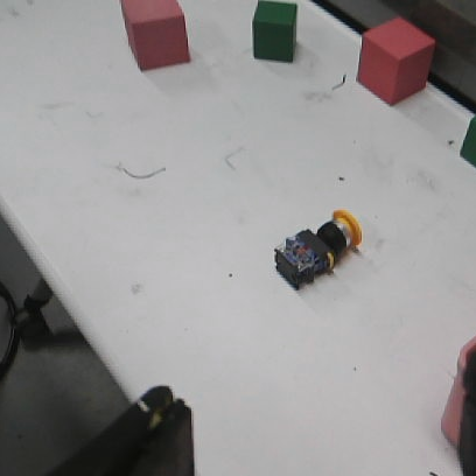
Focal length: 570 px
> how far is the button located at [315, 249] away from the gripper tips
about 0.384 meters
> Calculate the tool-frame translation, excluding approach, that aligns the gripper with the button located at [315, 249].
left by 0.002 meters, down by 0.089 meters
